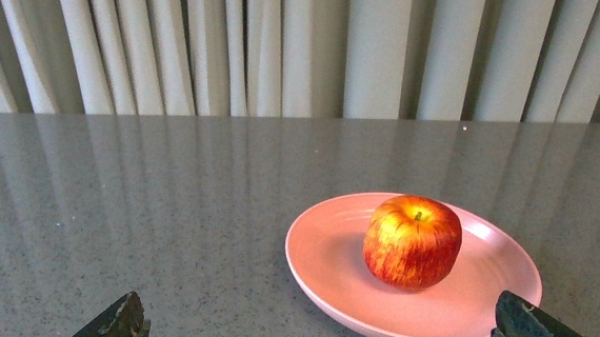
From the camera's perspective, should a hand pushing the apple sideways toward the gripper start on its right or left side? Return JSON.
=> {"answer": "right"}
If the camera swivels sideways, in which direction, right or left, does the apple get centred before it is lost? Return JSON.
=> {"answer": "right"}
